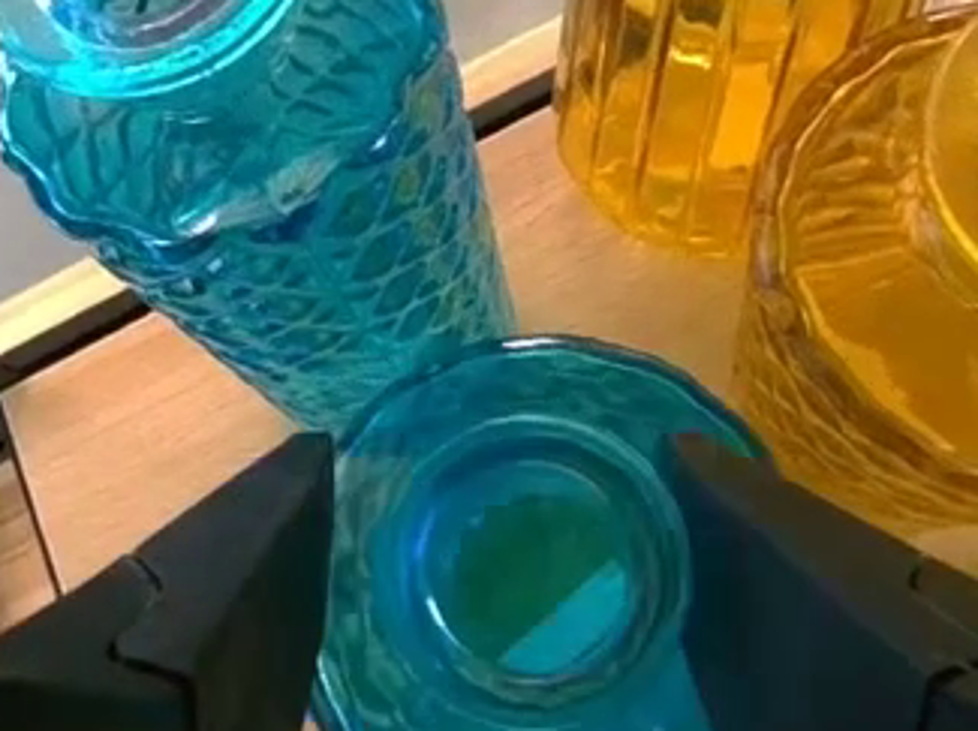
### For a straight-on approach to the blue vase @ [236, 130], what lateral and vertical repositioning does the gripper need first?
left: 29 millimeters; up: 39 millimeters

